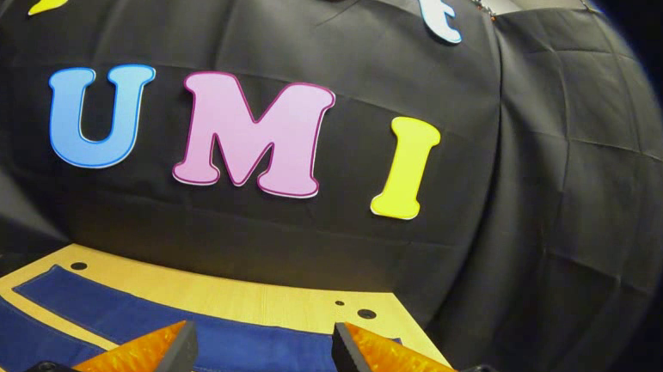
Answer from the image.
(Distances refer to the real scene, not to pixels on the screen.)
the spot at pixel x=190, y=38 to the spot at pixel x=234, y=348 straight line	85cm.
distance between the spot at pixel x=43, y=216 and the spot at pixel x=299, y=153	86cm.
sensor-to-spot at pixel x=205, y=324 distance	49cm.
